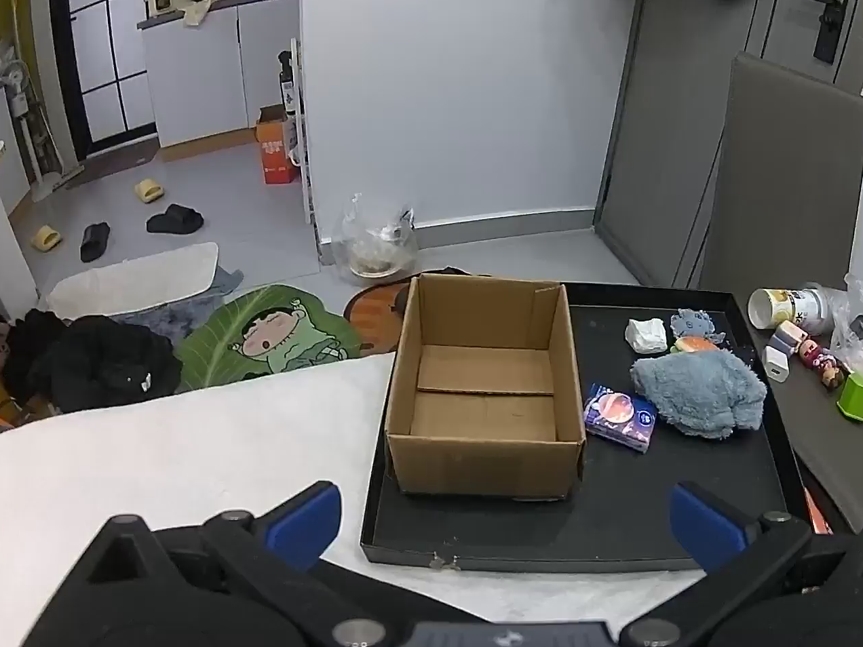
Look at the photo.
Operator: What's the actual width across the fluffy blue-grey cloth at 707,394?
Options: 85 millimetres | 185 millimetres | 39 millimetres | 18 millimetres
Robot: 85 millimetres
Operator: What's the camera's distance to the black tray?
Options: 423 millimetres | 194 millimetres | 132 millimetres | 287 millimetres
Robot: 423 millimetres
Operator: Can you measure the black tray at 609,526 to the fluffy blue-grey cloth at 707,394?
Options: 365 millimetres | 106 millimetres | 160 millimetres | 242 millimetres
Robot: 160 millimetres
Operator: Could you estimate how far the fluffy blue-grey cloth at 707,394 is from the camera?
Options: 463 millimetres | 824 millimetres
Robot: 463 millimetres
